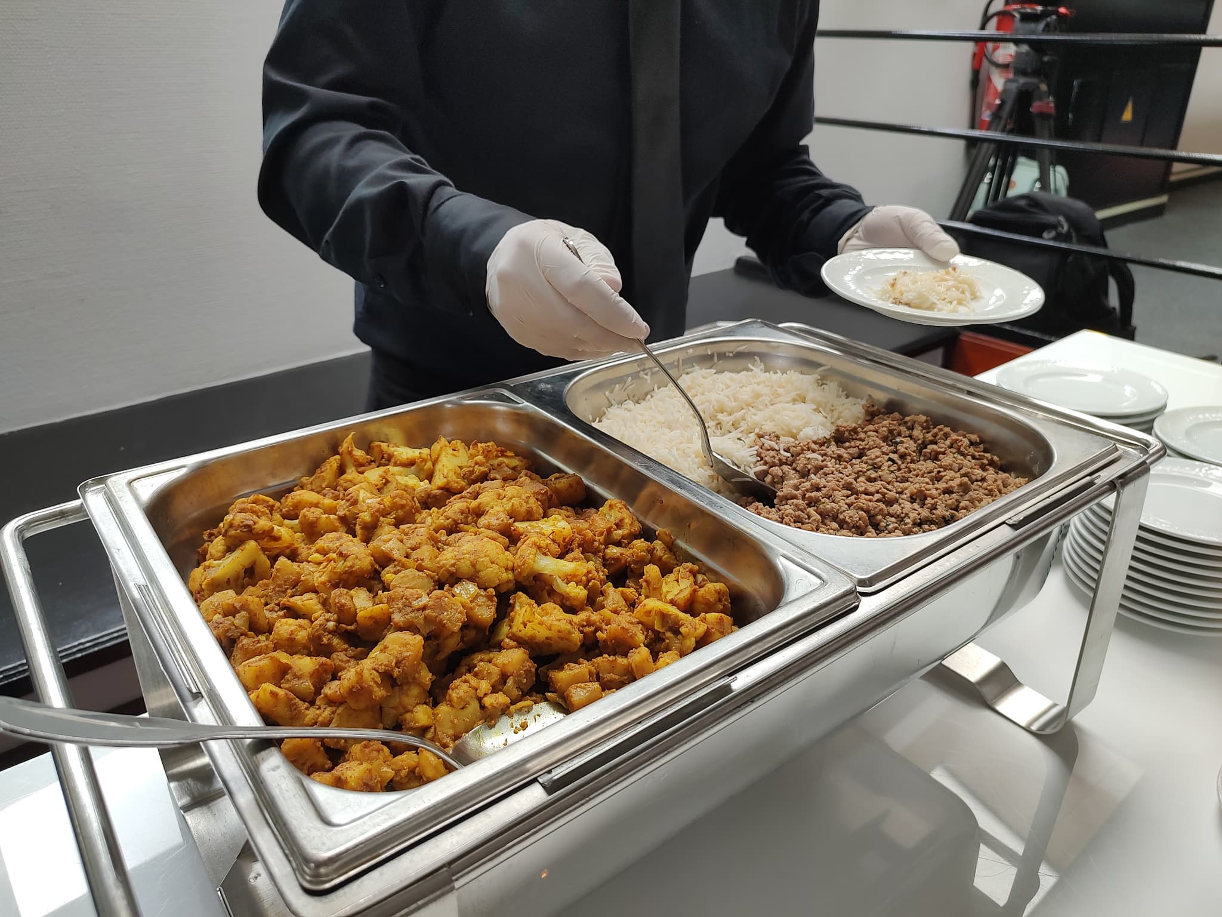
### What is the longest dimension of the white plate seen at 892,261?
20.5 cm

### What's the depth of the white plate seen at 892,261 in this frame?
100.4 cm

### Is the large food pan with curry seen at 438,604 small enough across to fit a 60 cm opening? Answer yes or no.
yes

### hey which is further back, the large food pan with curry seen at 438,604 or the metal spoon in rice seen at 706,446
the metal spoon in rice

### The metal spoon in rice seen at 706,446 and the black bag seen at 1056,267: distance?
129.9 cm

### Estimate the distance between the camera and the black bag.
180.8 cm

